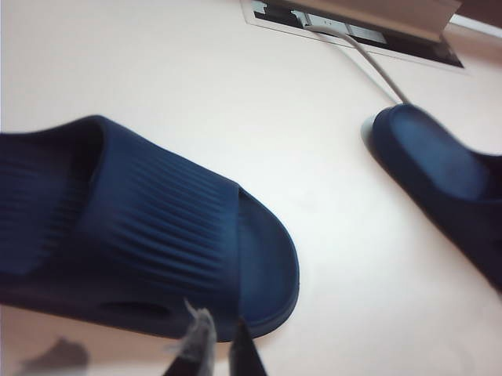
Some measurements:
To grab the slipper at pixel <205, 243>, do I steer left or right?

Left.

Along the direction of approach, how far does the slipper at pixel <205, 243> lie ahead of the tips?

8.2 cm.

